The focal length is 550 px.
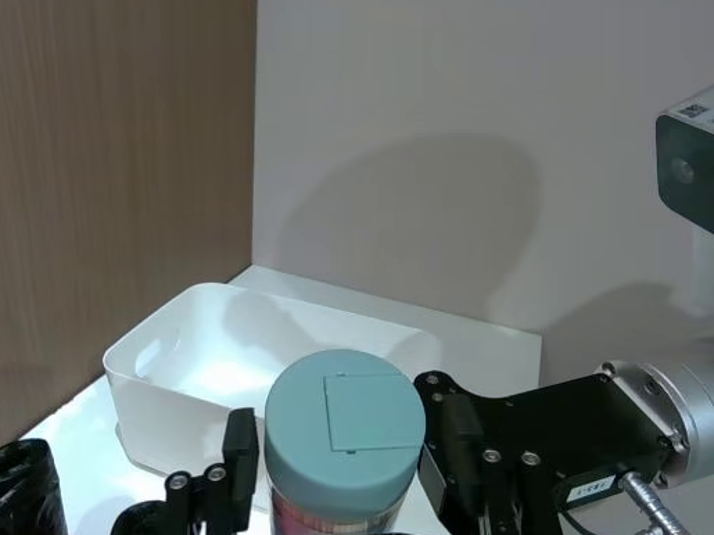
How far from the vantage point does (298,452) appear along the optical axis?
165 mm

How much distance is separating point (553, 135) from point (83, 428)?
2.196 feet

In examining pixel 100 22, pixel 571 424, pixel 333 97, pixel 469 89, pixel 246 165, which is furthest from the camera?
pixel 246 165

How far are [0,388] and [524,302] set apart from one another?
2.215 ft

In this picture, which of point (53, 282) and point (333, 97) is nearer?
point (53, 282)

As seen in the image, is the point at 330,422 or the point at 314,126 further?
the point at 314,126

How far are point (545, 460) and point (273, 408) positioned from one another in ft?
0.370

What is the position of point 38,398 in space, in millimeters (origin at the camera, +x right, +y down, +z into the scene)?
(-340, 140, 567)

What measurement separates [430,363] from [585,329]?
0.333 meters

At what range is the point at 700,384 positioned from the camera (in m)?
0.235

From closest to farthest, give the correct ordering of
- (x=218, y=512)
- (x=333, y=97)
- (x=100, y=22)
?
(x=218, y=512), (x=100, y=22), (x=333, y=97)

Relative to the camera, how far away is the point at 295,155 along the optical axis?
862 mm

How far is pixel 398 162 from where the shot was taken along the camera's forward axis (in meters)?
0.810

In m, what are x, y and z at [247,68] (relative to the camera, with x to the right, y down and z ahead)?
(-0.166, -0.302, 0.808)

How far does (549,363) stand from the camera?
84.9 centimetres

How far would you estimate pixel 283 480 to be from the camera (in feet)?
0.546

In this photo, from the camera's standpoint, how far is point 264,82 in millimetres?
836

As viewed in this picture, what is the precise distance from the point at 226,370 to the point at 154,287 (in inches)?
6.07

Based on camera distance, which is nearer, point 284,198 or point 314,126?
point 314,126

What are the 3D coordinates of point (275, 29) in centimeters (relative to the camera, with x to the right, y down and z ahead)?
(-12.2, -35.5, 79.4)

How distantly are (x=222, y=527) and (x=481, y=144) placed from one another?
2.268ft

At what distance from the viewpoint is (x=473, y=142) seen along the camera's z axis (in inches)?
30.05

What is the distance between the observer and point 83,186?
1.827 ft
